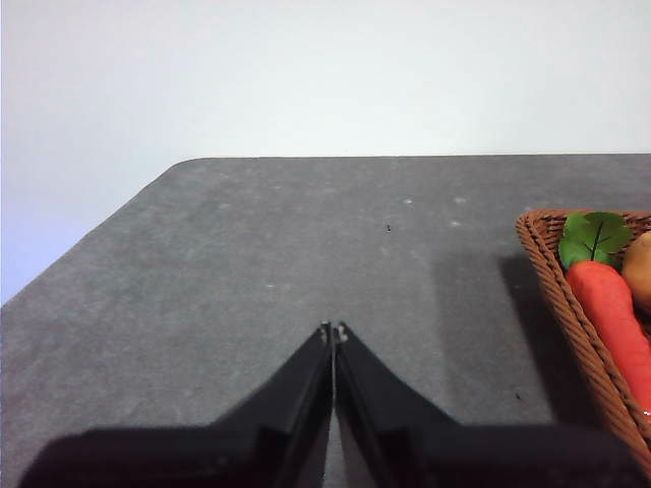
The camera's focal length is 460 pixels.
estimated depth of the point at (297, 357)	107 millimetres.
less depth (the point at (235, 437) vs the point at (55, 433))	The point at (235, 437).
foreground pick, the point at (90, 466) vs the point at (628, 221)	The point at (90, 466).
